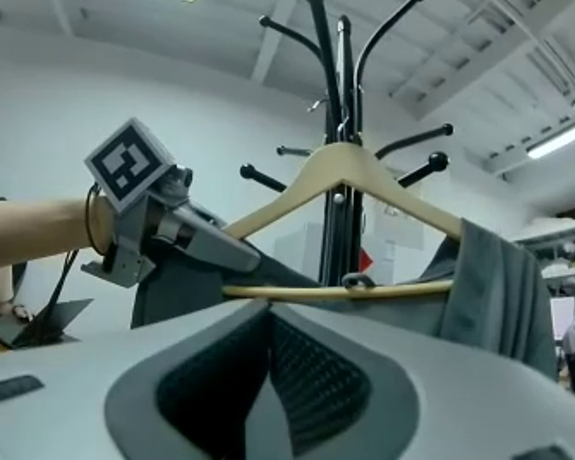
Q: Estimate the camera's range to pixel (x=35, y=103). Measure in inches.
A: Approx. 49.6 inches.
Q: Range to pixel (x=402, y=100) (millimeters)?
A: Approx. 2050 millimeters.
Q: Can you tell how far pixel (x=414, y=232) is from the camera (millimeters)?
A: Approx. 1834 millimeters.
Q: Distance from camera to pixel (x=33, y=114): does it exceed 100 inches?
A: Nope.
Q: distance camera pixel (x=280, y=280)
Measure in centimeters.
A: Approx. 26.3 centimeters.
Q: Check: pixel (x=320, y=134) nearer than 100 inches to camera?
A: Yep.
